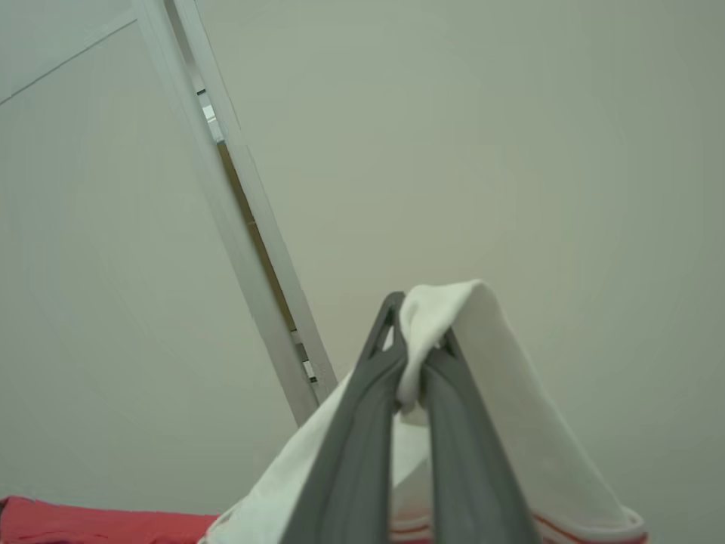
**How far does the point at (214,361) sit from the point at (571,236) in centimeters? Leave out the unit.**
53.4

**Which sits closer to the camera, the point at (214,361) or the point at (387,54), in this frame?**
point at (387,54)

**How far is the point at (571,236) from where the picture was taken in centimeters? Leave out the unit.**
46.9

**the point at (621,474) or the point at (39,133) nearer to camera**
point at (621,474)

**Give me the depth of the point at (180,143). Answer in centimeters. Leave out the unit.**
53.1

